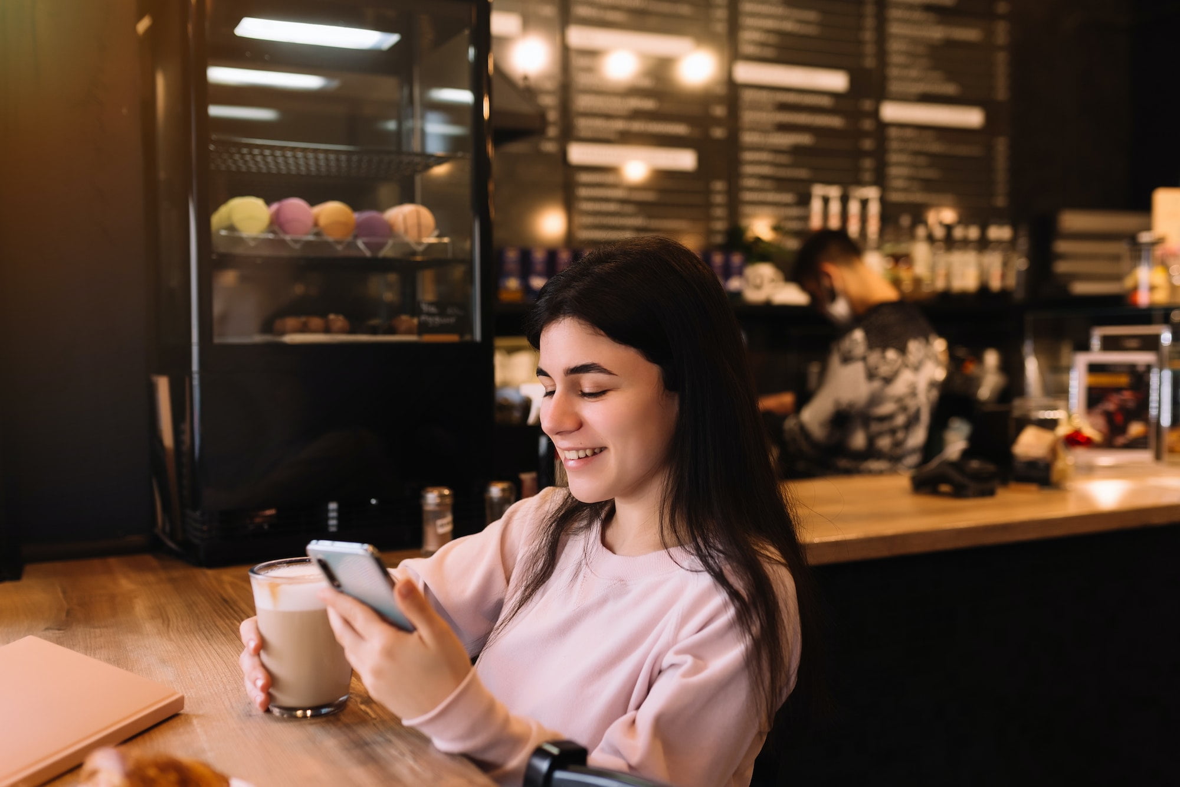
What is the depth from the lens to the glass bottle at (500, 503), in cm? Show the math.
Edge pixels: (491, 481), (491, 523)
True span across the line of sight ~ 8.6 cm
Apparent span = 523 - 481 = 42 px
Focal length ~ 970 px
Distance from the camera = focal length * true span / apparent span = 970 * 8.6 / 42 = 198.6 cm
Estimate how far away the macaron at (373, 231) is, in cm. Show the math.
Edge pixels: (373, 210), (373, 253)
True span across the line of sight ~ 9.7 cm
Apparent span = 253 - 210 = 43 px
Distance from the camera = focal length * true span / apparent span = 970 * 9.7 / 43 = 218.8 cm
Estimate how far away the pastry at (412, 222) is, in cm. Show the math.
Edge pixels: (384, 218), (434, 218)
True span across the line of sight ~ 11.3 cm
Apparent span = 434 - 384 = 50 px
Distance from the camera = focal length * true span / apparent span = 970 * 11.3 / 50 = 219.2 cm
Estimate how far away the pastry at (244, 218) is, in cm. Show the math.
Edge pixels: (211, 216), (270, 216)
True span across the line of sight ~ 12.2 cm
Apparent span = 270 - 211 = 59 px
Distance from the camera = focal length * true span / apparent span = 970 * 12.2 / 59 = 200.6 cm
